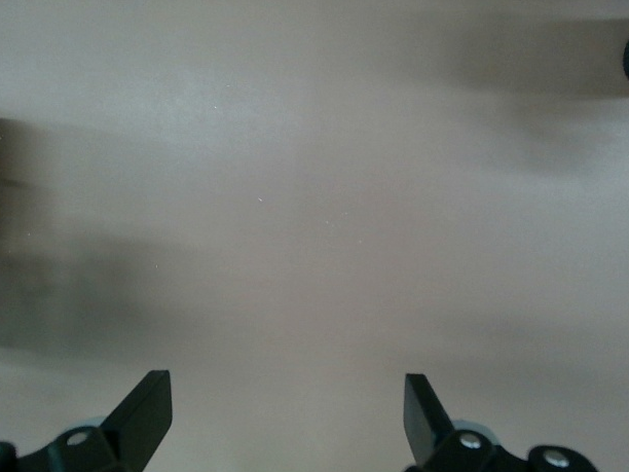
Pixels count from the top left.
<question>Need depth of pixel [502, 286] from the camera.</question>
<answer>Approximately 549 mm</answer>
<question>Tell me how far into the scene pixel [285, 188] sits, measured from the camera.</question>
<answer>Approximately 563 mm</answer>
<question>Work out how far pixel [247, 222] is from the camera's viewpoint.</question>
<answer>Approximately 574 mm</answer>
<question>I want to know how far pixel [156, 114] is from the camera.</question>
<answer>Approximately 569 mm</answer>
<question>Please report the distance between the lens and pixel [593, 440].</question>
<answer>Approximately 559 mm</answer>
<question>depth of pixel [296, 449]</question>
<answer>Approximately 601 mm</answer>
